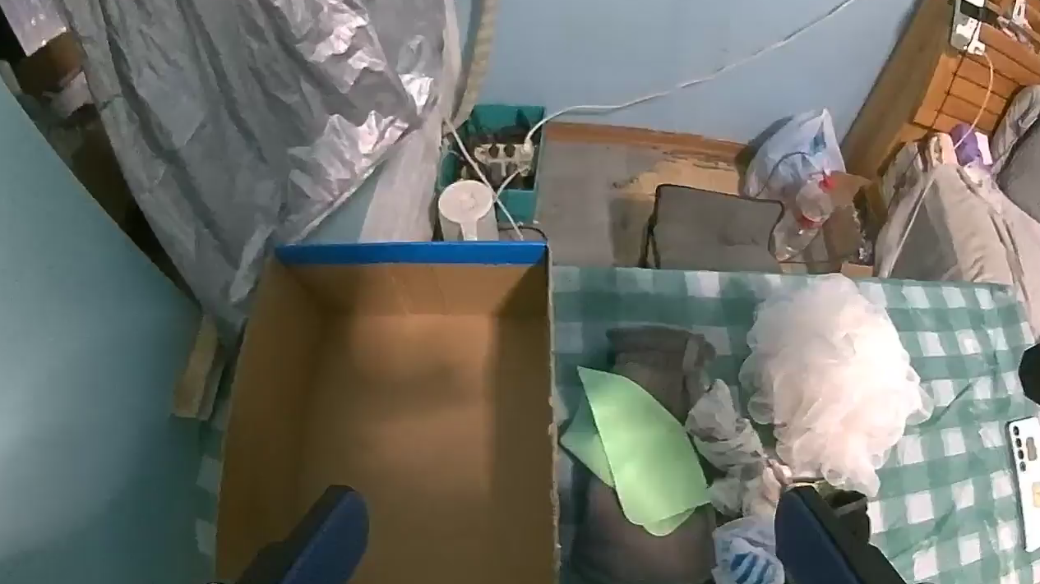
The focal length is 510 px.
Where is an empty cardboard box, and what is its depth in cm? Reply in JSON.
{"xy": [408, 447], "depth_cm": 39.4}
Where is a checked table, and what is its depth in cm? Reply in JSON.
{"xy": [951, 472], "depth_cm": 39.9}
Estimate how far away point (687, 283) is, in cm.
46.9
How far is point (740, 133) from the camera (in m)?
1.384
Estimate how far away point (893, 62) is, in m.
1.006
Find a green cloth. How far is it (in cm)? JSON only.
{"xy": [639, 447], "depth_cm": 35.8}
